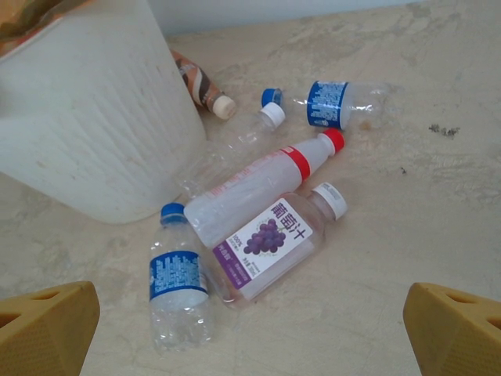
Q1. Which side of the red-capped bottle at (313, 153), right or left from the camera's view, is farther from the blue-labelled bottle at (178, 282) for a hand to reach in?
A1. right

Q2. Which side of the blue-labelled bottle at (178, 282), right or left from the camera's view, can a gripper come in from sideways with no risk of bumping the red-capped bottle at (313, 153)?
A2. left

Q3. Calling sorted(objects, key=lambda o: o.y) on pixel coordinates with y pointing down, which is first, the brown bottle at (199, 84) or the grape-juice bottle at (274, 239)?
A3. the brown bottle

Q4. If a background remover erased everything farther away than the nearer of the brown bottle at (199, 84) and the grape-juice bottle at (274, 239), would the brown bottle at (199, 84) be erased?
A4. yes

